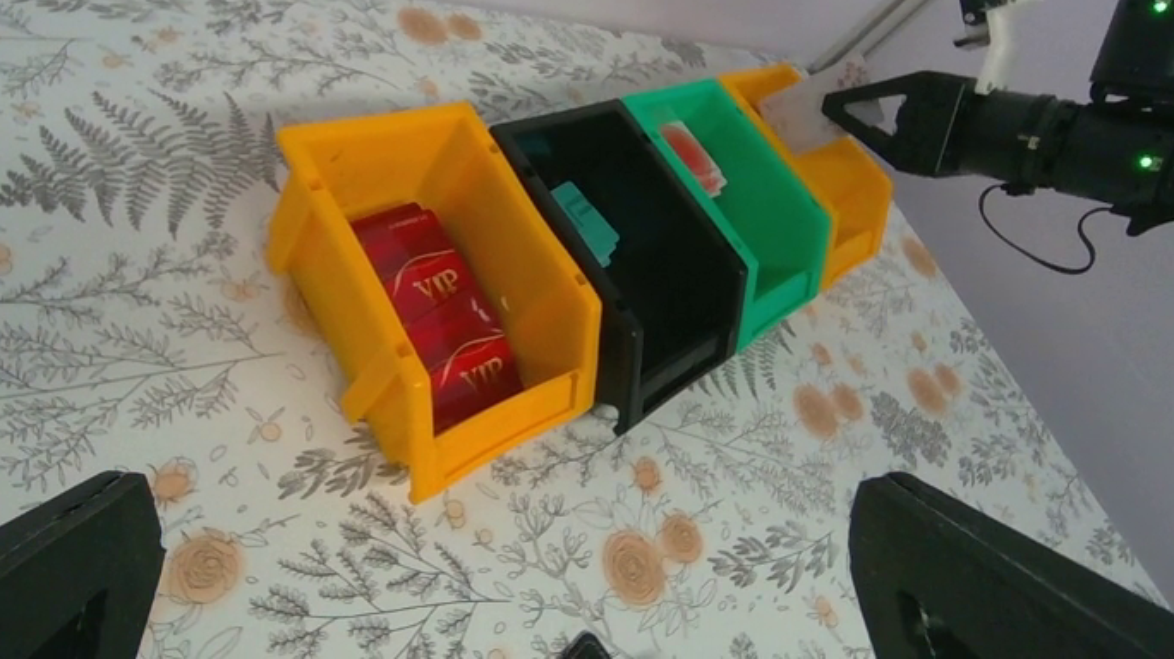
Was the camera aimed too far right to have the orange bin at pixel (375, 162) centred?
a) no b) yes
-> b)
Trimming one side off the image so that the orange bin at pixel (375, 162) stays in, which side goes, the left or right?
a) left b) right
-> b)
